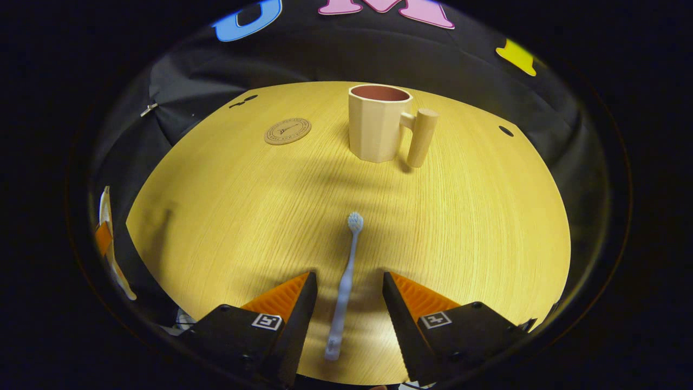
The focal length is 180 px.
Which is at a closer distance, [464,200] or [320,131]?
[464,200]

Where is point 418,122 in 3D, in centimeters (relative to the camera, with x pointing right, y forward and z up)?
(7.2, 14.9, 8.9)

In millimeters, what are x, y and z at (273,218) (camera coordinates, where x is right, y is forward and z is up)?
(-85, 185, -25)

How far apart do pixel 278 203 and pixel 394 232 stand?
13.7cm

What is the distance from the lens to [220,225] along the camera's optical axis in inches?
7.07

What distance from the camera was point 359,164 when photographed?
0.753ft

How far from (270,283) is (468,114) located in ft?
1.96

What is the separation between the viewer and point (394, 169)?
0.22m

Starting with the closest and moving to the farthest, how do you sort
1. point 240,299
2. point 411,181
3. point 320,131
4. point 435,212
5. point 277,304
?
point 277,304 → point 240,299 → point 435,212 → point 411,181 → point 320,131

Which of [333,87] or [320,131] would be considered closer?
[320,131]

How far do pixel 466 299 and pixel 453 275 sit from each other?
3.9 cm

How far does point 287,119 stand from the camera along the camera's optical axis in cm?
31.5

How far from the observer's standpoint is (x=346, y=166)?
0.23m

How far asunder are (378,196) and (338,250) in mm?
82

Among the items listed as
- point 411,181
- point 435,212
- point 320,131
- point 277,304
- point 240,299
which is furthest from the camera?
point 320,131

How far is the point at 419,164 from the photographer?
0.19 meters

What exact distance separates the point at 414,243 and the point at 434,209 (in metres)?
0.05

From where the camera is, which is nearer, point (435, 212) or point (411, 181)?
point (435, 212)

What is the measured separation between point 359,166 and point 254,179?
150 millimetres

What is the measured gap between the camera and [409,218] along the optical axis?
180 millimetres

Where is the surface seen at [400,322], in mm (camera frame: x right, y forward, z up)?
(32, 75, -83)

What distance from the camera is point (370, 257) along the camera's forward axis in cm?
15.8

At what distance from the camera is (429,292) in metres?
0.10
